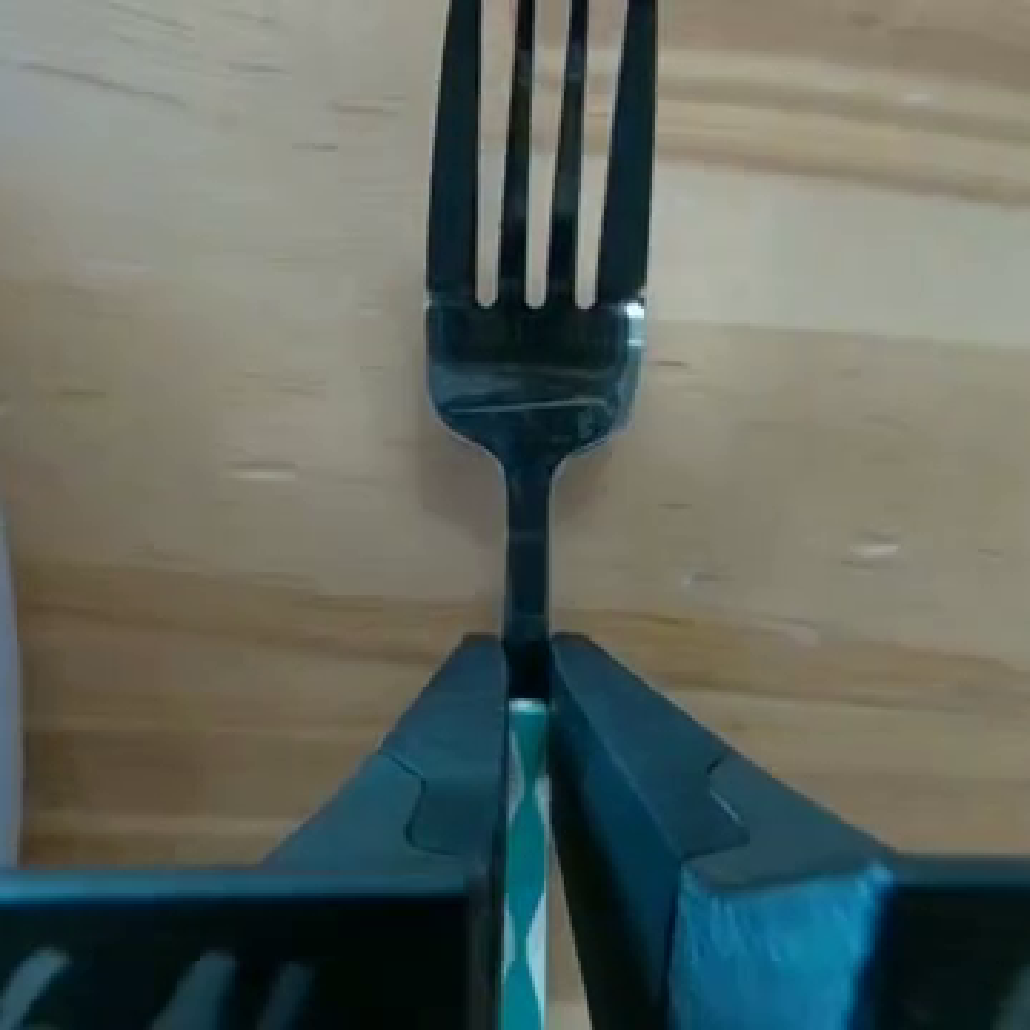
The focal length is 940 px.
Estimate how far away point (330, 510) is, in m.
0.116
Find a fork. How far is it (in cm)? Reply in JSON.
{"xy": [533, 361], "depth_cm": 10.0}
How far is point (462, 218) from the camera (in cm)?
9.8
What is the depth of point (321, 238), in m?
0.111
